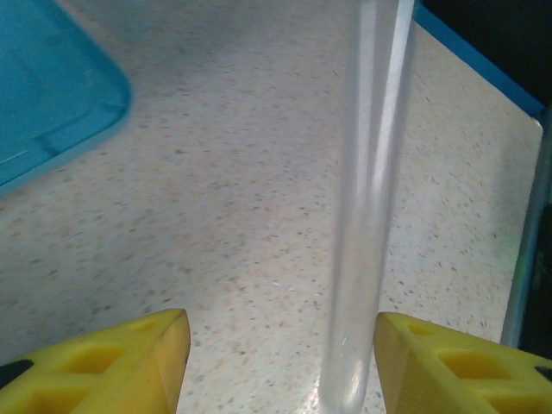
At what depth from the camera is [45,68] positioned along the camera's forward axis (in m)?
0.227

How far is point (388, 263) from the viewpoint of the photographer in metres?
0.263

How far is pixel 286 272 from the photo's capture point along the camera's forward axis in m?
0.230

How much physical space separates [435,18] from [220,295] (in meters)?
0.514

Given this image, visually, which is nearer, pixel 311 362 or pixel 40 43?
pixel 311 362

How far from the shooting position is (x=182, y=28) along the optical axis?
294mm

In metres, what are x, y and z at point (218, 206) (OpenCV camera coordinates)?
(-0.040, 0.000, 0.234)

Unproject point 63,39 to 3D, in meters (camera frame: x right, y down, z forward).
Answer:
(-0.154, -0.121, 0.241)

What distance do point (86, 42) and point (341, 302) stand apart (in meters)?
0.260

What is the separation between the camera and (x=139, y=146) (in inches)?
9.14

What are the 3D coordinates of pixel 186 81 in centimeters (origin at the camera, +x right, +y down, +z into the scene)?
(-7.2, -10.1, 27.1)

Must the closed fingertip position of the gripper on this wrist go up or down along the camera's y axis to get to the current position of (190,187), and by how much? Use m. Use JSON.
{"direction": "up", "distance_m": 0.047}

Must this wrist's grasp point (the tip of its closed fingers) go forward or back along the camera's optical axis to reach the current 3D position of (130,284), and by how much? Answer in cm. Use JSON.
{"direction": "forward", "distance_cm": 10.0}

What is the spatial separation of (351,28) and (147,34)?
233mm

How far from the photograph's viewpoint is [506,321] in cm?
28.0

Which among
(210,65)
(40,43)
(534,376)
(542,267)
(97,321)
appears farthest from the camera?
(542,267)

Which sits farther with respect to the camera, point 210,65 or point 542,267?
point 542,267

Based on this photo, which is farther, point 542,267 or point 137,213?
point 542,267

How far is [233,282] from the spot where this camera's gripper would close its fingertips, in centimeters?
12.6

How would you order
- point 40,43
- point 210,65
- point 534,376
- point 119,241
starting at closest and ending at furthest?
point 534,376
point 119,241
point 40,43
point 210,65

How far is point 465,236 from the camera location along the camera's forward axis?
305 mm

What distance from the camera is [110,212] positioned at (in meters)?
0.207

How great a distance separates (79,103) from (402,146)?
10.92 inches

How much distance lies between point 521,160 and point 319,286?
1.070 feet

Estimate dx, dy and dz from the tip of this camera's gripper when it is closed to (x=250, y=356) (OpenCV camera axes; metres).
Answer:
(-0.016, 0.055, 0.106)

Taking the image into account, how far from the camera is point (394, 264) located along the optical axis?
0.866 ft

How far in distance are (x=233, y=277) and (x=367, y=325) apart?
0.101 metres
